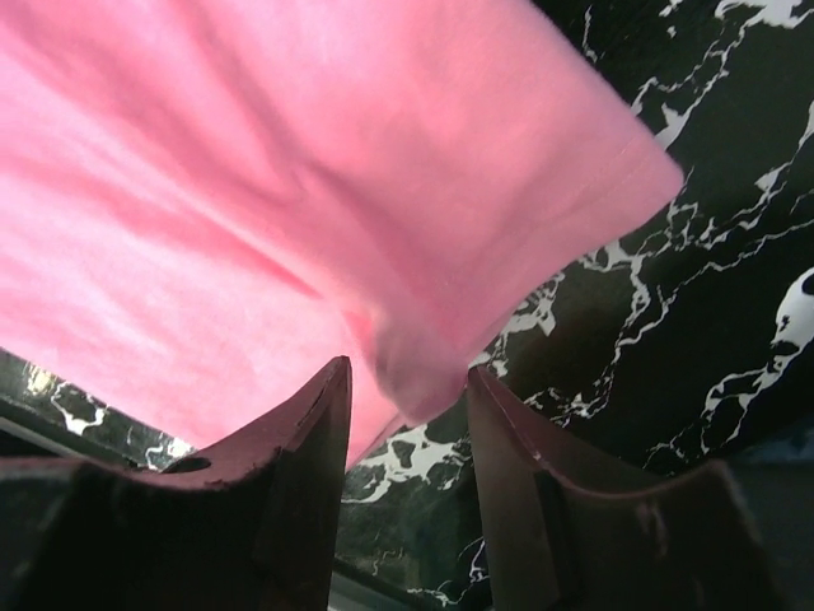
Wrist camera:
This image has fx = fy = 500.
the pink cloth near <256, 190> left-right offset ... 4.4cm left
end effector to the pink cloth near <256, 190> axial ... 4.0cm
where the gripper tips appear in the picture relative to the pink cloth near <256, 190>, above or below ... below
